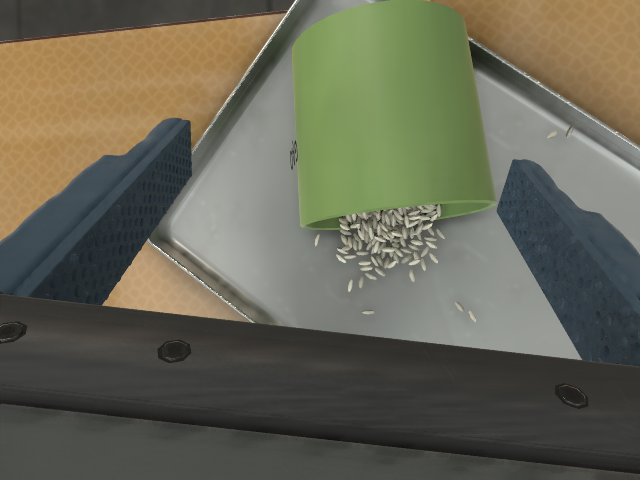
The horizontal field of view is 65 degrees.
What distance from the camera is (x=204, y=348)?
0.074 m

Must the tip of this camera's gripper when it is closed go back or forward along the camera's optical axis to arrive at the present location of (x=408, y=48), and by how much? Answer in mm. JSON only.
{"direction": "forward", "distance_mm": 35}

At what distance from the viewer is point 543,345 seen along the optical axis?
1.066 ft

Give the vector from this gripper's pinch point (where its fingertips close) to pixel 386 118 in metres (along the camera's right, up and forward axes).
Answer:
(0.020, 0.027, 0.031)

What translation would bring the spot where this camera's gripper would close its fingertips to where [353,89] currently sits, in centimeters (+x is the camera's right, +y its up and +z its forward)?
(0.5, 4.3, 3.7)

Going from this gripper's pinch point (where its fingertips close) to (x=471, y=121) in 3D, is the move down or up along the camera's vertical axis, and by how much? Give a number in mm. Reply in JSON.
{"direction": "up", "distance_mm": 29}

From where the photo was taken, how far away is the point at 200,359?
72mm

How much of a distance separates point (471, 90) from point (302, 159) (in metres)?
0.094

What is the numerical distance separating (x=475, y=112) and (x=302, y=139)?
9.0cm

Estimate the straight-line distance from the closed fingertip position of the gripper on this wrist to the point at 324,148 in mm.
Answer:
49

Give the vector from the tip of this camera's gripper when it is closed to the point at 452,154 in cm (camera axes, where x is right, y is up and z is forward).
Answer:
(5.2, 1.1, 3.4)

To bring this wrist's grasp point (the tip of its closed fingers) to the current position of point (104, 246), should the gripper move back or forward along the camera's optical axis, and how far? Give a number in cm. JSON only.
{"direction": "back", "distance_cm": 7.6}

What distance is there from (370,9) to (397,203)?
96mm

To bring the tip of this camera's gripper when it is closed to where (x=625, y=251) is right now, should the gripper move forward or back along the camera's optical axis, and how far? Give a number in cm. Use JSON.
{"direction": "back", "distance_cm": 6.6}

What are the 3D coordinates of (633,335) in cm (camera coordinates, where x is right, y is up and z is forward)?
(7.2, -2.2, 11.5)

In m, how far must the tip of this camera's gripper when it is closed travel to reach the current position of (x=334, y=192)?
0.041

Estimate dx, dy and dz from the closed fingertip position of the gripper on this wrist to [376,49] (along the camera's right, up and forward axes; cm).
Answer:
(1.5, 6.2, 3.5)

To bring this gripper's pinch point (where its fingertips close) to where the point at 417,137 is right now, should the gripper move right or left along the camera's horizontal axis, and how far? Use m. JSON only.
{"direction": "right", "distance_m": 0.034}

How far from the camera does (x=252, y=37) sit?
0.359 meters

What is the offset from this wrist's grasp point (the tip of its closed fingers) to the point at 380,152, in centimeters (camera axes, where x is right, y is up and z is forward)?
(1.7, 1.1, 3.0)
